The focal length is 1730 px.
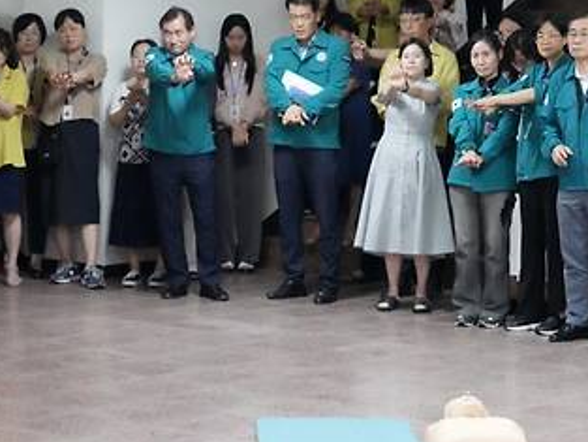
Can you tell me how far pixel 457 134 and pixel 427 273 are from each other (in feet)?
2.78

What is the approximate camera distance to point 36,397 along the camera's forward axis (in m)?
6.88

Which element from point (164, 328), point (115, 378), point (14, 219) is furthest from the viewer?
point (14, 219)

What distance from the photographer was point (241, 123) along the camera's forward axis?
10.6 m

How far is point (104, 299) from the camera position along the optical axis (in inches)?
390

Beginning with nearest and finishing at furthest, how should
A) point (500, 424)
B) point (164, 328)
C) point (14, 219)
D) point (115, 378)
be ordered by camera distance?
point (500, 424)
point (115, 378)
point (164, 328)
point (14, 219)

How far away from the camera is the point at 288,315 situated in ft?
30.4

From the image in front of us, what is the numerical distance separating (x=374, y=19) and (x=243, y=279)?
6.00 ft

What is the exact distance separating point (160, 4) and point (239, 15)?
0.76 metres

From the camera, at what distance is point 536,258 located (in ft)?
29.0

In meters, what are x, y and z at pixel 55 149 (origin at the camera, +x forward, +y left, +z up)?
(10.70, 1.48, 0.44)

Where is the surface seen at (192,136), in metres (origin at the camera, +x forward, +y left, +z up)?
(9.94, 0.58, 0.49)

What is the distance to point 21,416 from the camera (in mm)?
6488

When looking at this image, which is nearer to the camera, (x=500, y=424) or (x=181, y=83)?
(x=500, y=424)

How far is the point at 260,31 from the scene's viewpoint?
11519mm

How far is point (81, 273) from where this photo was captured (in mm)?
10752

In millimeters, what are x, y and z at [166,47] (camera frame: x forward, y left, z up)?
(9786, 722, 976)

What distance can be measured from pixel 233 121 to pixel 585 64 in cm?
286

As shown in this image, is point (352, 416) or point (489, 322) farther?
point (489, 322)

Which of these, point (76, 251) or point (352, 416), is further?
point (76, 251)

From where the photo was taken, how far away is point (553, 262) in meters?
8.82

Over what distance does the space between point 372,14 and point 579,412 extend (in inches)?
187

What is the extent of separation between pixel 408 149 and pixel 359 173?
1120 millimetres
